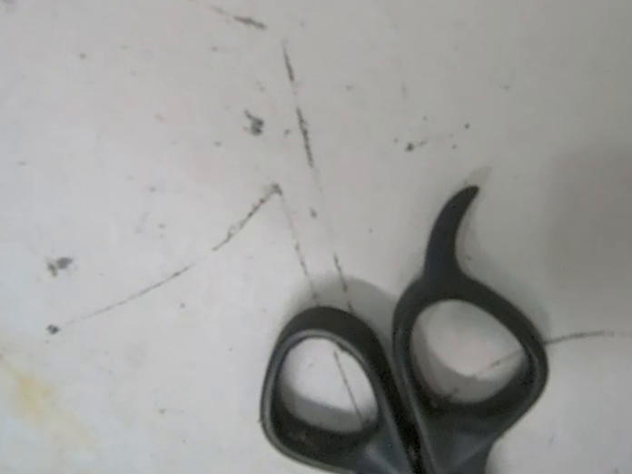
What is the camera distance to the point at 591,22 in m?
0.088

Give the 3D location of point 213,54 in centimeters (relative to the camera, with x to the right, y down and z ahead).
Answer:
(-1.6, -2.8, 9.9)

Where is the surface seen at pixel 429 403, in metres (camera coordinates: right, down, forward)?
(0.022, 0.029, 0.120)

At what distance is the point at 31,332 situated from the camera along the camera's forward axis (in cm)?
12.8

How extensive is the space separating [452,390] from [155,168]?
0.221 feet

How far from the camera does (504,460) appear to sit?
125mm

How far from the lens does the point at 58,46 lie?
0.338ft

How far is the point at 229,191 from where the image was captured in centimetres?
10.9

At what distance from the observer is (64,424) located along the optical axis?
137mm

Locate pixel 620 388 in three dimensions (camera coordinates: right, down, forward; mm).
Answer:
(59, 27, 114)

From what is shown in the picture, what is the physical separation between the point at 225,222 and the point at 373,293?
29 mm

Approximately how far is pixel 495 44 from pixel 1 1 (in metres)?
0.079

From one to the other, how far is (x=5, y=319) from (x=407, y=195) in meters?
0.081

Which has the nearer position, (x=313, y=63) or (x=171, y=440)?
(x=313, y=63)

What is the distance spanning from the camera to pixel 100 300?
0.123 meters

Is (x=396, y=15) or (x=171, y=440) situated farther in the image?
(x=171, y=440)

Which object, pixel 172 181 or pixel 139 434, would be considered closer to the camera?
pixel 172 181

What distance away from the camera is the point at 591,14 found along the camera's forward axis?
87 millimetres

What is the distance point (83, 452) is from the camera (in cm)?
13.9
